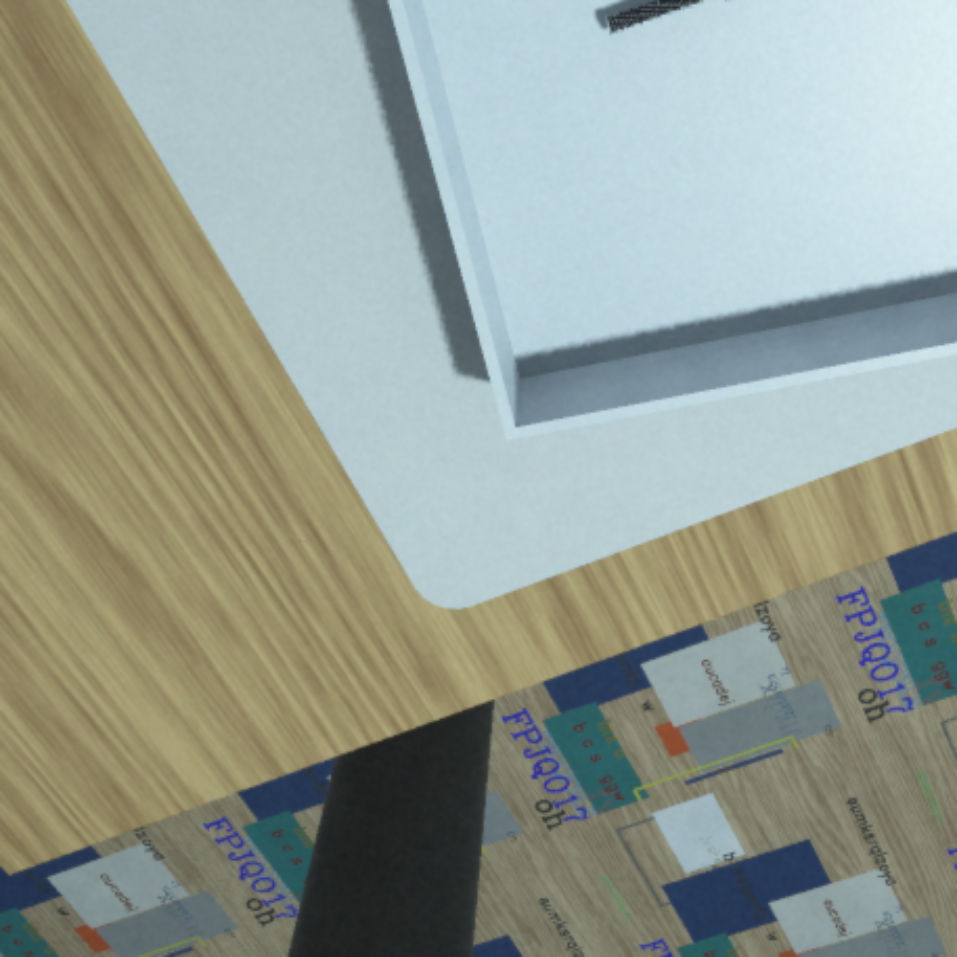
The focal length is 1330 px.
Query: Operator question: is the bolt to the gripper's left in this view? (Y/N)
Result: N
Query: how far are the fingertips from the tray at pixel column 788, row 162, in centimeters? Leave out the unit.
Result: 32.0
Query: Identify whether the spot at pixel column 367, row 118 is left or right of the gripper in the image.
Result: left
